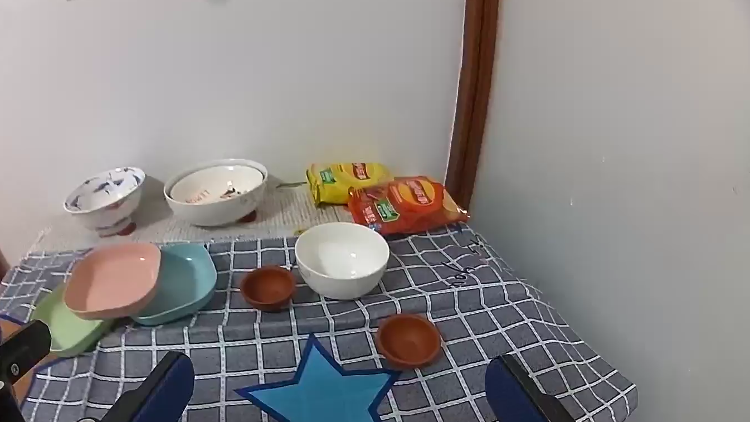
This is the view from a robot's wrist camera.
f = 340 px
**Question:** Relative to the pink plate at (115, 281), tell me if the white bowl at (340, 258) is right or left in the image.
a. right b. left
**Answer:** a

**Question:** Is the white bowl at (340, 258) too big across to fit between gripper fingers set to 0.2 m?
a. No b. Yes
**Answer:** a

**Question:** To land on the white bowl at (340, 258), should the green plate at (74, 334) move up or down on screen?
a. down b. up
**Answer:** b

